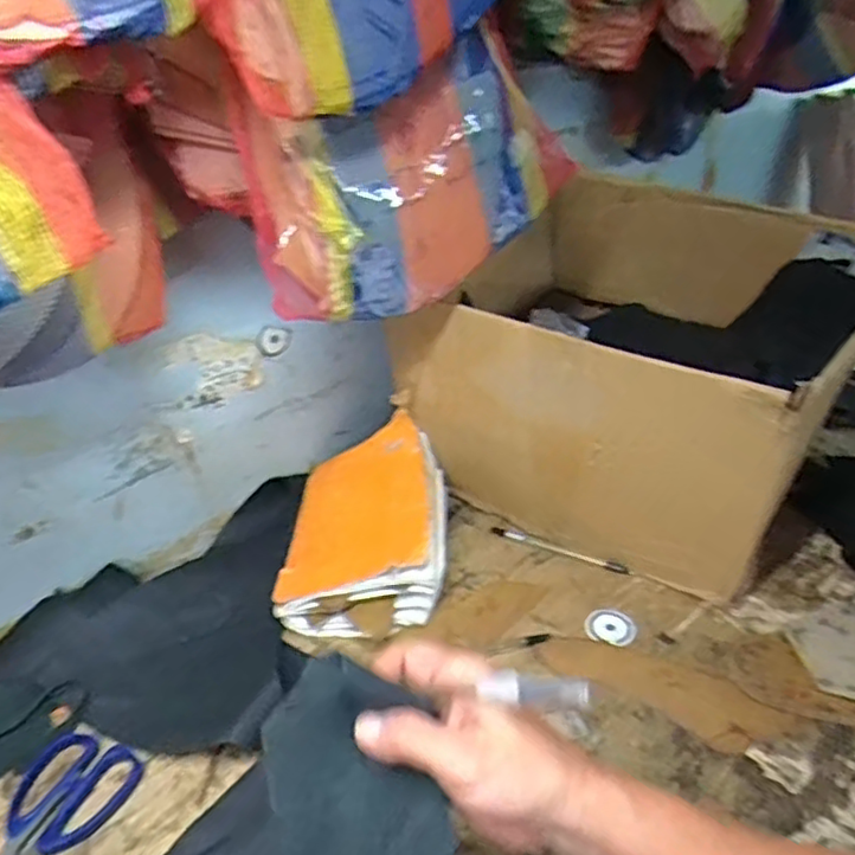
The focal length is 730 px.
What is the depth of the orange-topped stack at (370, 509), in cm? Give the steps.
Edges: (403, 409), (331, 638)
True size parallel to the image plane: about 22.6 cm
Size in pixels = sqrt((403 - 331)^2 + (638 - 409)^2) = 240 px
Distance from the camera = focal length * true size / size in pixels = 730 * 22.6 / 240 = 68.7 cm
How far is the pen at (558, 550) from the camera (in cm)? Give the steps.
Edges: (491, 528), (629, 573)
True size parallel to the image plane: about 14.0 cm
Size in pixels = sqrt((629 - 491)^2 + (573 - 528)^2) = 145 px
Distance from the camera = focal length * true size / size in pixels = 730 * 14.0 / 145 = 70.5 cm
